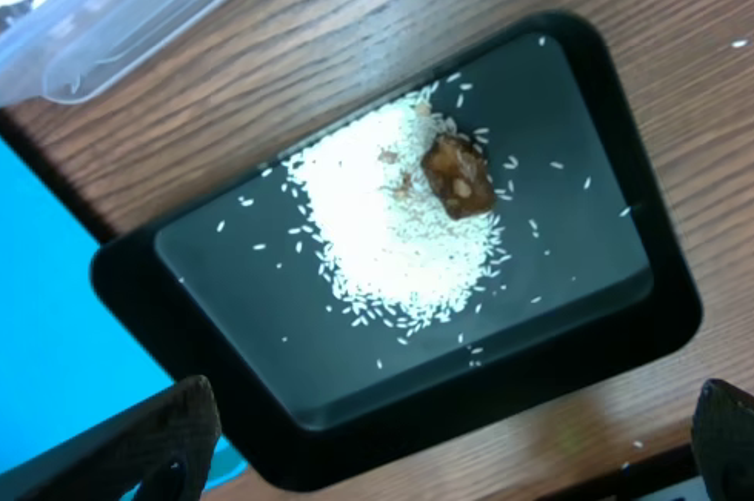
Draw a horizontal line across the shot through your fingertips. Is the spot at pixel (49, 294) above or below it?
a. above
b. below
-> a
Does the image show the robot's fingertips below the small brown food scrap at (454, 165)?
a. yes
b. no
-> a
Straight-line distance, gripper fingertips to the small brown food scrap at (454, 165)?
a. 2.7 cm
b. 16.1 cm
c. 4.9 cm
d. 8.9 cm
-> b
